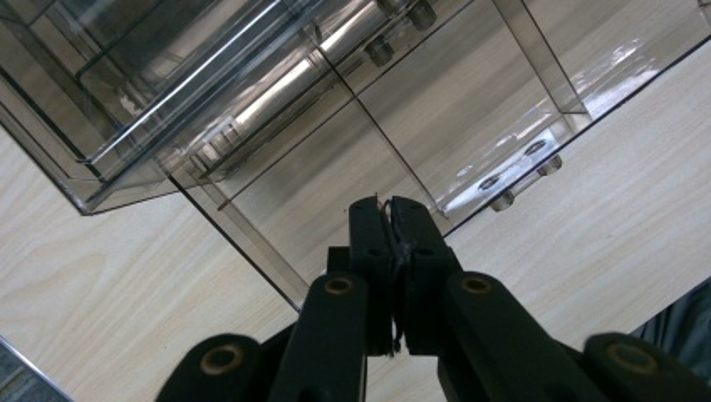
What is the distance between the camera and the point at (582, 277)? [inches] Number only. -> 8.4
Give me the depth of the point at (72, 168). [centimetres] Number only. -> 9.6
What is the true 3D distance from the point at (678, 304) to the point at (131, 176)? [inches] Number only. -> 14.4
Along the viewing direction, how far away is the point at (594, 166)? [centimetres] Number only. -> 20.3
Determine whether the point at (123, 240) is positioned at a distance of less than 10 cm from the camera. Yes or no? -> No
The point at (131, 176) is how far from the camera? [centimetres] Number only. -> 10.3
